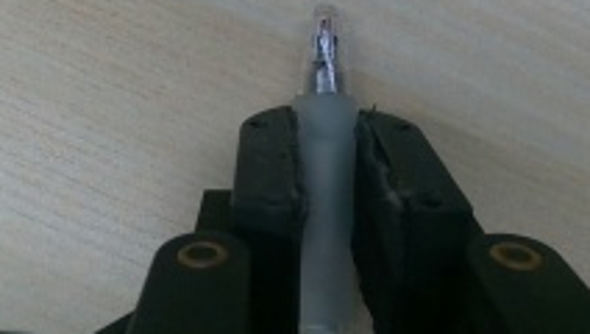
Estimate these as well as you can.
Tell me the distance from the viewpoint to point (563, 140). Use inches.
4.6 inches
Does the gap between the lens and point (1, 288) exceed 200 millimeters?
no
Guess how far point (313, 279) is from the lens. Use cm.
9.4 centimeters
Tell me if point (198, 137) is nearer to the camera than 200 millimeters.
yes
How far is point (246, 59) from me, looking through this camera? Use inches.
4.5 inches
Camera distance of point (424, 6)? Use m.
0.115 meters
